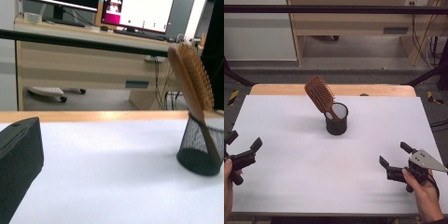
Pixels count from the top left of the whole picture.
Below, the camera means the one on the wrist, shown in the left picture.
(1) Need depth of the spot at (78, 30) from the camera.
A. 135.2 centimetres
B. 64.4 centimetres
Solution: A. 135.2 centimetres
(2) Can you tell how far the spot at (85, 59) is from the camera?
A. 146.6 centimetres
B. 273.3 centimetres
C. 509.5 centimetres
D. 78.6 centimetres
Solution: A. 146.6 centimetres
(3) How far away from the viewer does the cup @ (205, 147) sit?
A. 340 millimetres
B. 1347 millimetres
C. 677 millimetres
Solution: A. 340 millimetres
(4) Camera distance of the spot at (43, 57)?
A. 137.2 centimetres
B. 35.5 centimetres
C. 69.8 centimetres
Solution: A. 137.2 centimetres
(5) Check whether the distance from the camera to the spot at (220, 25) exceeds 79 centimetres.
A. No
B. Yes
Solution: B. Yes
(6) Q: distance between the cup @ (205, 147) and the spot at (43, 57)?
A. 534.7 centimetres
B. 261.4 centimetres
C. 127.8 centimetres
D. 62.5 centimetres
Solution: C. 127.8 centimetres
